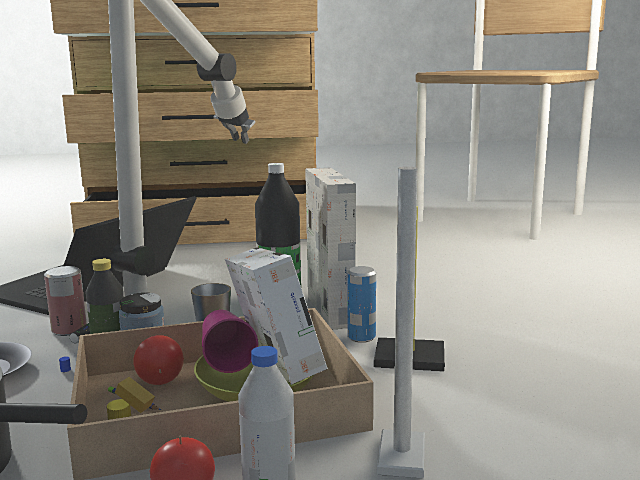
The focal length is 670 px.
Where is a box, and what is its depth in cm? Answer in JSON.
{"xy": [277, 310], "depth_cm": 92.4}
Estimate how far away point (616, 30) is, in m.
4.032
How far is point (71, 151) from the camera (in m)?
3.836
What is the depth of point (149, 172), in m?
1.972
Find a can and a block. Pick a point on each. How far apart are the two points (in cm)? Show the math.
Can: pixel (65, 299), depth ≈ 127.0 cm
Block: pixel (134, 394), depth ≈ 96.8 cm
Gap in the image plane ≈ 24.0 cm
Depth gap = 127.0 - 96.8 = 30.2 cm
Total distance = sqrt(gap in the image plane^2 + depth gap^2) = sqrt(24.0^2 + 30.2^2) = 38.6 cm
